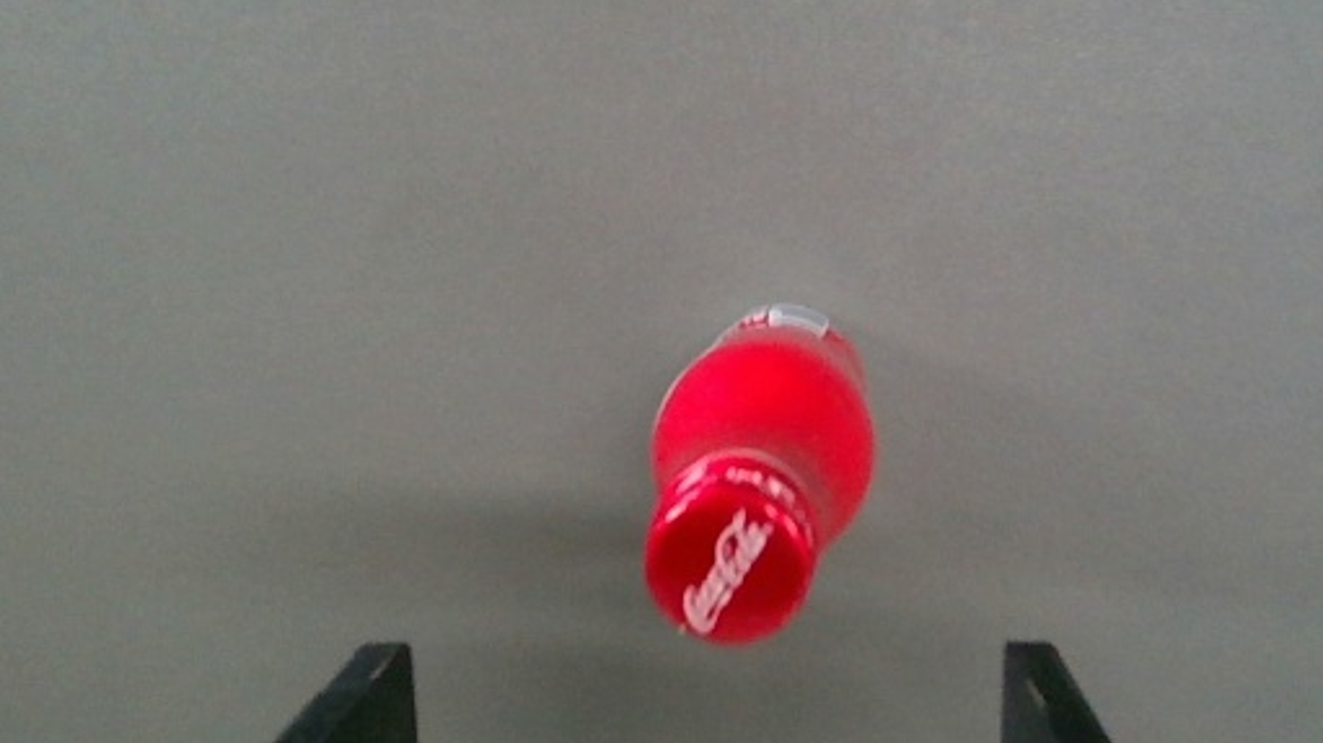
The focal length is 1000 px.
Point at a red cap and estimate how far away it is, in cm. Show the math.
Position in the image: (733, 547)
Edge pixels: (667, 612), (793, 486)
Apparent span = √((793 - 667)² + (612 - 486)²) = 178 px
True span ≈ 2.7 cm
Depth = focal length × true span / apparent span = 1000 × 2.7 / 178 = 15.2 cm
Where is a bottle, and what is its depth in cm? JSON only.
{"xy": [762, 443], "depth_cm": 16.7}
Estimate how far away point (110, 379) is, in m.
0.35
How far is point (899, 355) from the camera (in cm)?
33.4
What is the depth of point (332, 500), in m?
0.35
